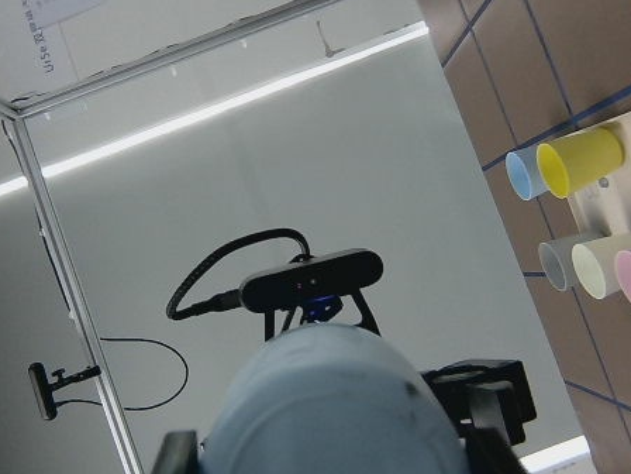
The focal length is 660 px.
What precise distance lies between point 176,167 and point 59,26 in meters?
0.790

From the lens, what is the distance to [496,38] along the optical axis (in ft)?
3.615

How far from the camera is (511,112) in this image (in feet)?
3.795

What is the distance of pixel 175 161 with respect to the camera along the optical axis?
2.593 metres

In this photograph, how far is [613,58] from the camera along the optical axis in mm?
798

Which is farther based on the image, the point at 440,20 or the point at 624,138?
the point at 440,20

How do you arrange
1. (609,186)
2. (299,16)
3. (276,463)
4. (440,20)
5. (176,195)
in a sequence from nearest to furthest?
(276,463) < (609,186) < (440,20) < (299,16) < (176,195)

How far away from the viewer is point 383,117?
2596 mm

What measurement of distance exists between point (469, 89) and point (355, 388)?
1.266 metres

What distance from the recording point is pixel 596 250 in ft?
2.815

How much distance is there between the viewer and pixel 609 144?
84.6cm

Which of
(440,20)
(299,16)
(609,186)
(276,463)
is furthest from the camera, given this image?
(299,16)

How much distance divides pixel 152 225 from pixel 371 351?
8.301 feet

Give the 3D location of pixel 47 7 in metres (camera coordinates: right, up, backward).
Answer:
(-1.120, 0.956, -2.668)

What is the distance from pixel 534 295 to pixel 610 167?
59.6cm

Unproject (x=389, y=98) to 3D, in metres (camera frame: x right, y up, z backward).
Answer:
(0.291, 0.548, -2.594)

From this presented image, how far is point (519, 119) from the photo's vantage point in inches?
44.89

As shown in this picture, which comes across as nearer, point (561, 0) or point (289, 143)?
point (561, 0)

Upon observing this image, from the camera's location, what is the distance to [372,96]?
2595 millimetres

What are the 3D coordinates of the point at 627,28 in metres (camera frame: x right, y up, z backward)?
(0.350, 0.234, -0.748)

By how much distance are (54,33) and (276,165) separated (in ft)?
3.591

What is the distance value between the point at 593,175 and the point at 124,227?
2064 millimetres

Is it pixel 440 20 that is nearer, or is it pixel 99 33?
pixel 440 20
